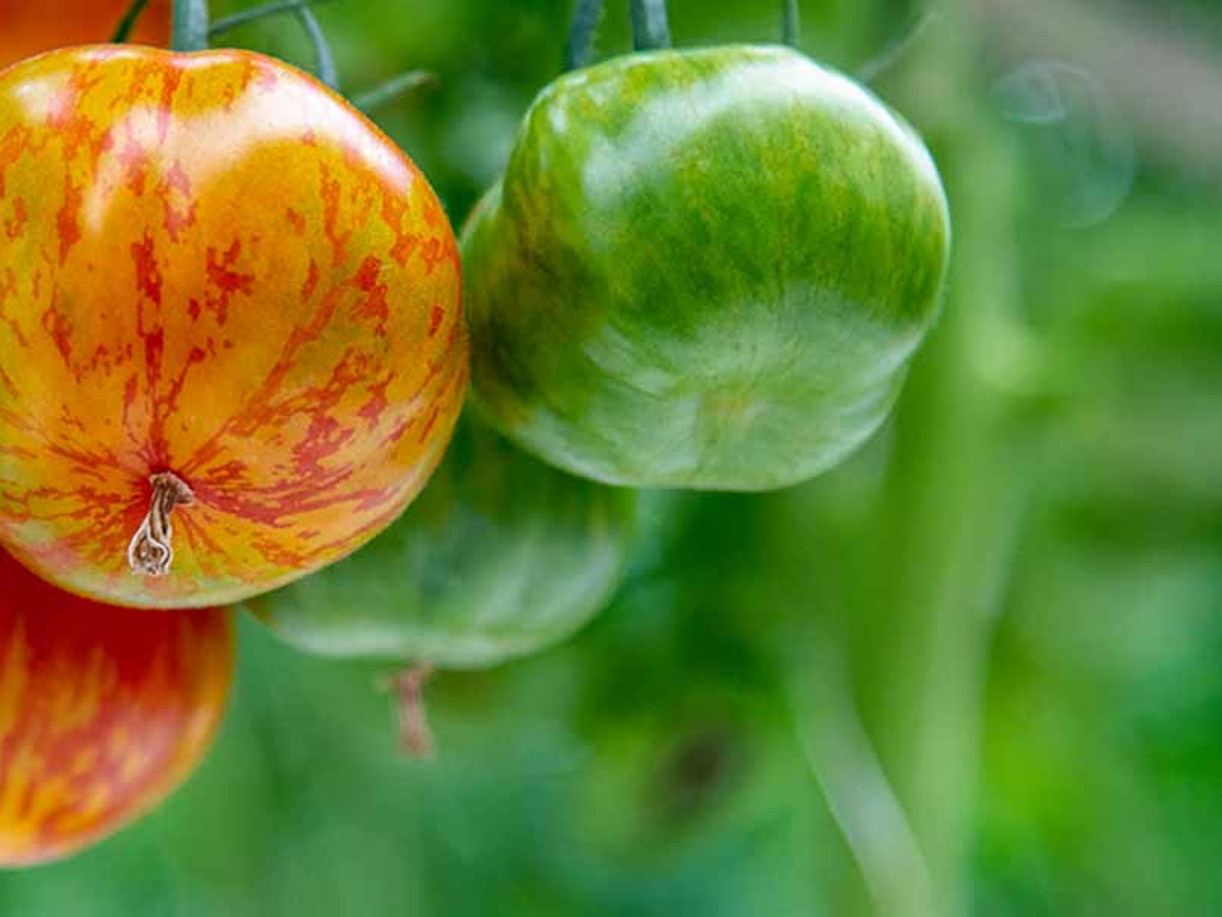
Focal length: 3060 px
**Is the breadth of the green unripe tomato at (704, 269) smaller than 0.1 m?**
yes

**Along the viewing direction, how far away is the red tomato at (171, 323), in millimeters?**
Roughly 317 mm from the viewpoint.

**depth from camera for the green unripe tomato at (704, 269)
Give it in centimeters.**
I'd say 33.4 cm.

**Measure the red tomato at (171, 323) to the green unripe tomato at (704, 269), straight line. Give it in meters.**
Just about 0.060 m.

